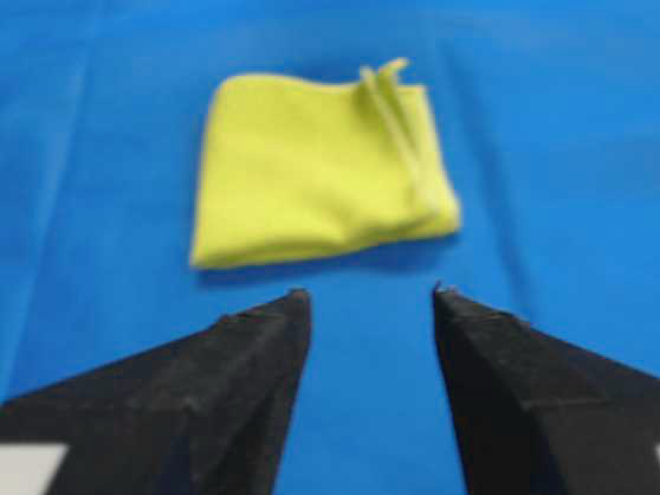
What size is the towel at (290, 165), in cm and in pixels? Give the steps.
Actual span ≈ 14.9 cm
Opposite edges: (198, 175), (440, 150)
Span in the image = √((440 − 198)² + (175 − 150)²) = 243 px
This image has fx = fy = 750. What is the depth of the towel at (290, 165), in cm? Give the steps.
Depth = focal length × actual span / span in the image = 750 × 14.9 / 243 = 46.0 cm
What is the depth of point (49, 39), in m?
0.590
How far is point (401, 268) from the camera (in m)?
0.429
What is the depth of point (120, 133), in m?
0.513
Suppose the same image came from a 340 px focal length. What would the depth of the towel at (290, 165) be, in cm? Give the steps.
Depth = focal length × actual span / span in the image = 340 × 14.9 / 243 = 20.8 cm
